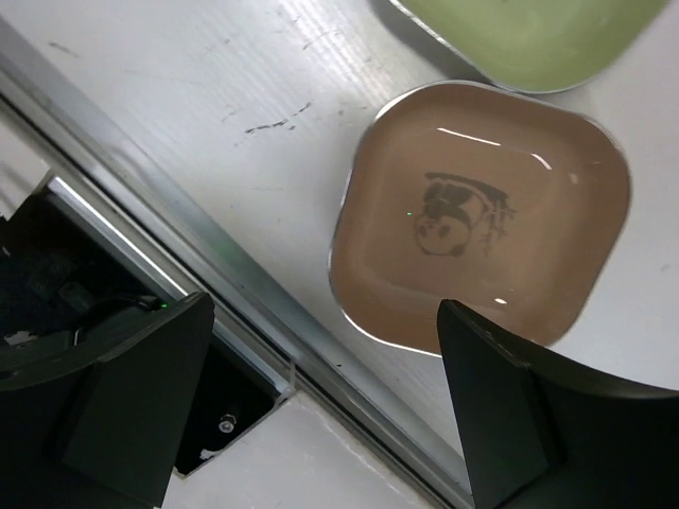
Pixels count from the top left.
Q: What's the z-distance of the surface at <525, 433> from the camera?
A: Approximately 7.9 centimeters.
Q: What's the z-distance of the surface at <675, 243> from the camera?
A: Approximately 24.9 centimeters.
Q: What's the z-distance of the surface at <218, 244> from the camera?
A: Approximately 27.1 centimeters.
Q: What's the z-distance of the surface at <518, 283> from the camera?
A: Approximately 25.7 centimeters.
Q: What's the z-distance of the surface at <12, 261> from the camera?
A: Approximately 25.5 centimeters.
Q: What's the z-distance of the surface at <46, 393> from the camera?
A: Approximately 6.7 centimeters.
